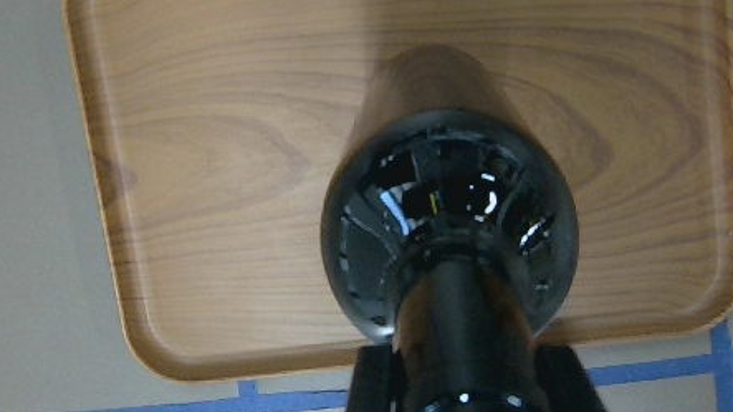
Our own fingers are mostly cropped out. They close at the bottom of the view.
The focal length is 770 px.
Prompt: How much approach distance remains between the fingertips and the tray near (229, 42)?
Response: 0.220 metres

Prompt: How much higher or lower than the tool line is the tray, as seen by the wrist camera?
Response: up 0.072 metres

Prompt: Left or right: where is the tray relative to the jaws?
Response: left

